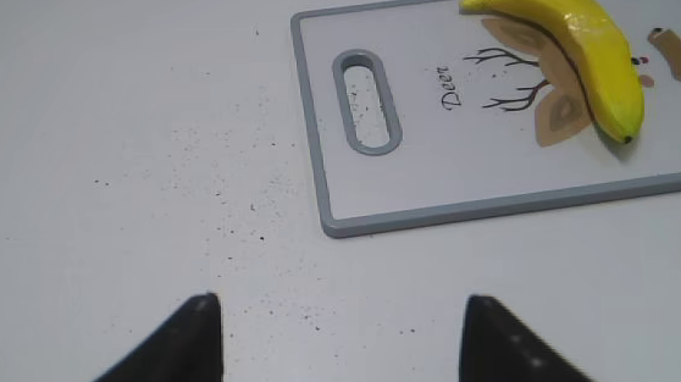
Prompt: If the image were mirrored left to right before planning, on which side, right or left, would the cutting board at (466, 125) appear?
Response: left

Prompt: Relative to the banana, does the gripper go away from or toward it when sliding slightly right in the camera's view?
Response: toward

Prompt: Nudging the cutting board at (466, 125) so it sits nearer the image's vertical centre line means moving it which way, right or left?
Response: left

Prompt: If this photo were rotated 90 degrees clockwise, would the banana end up nearer the bottom or top?
Response: bottom

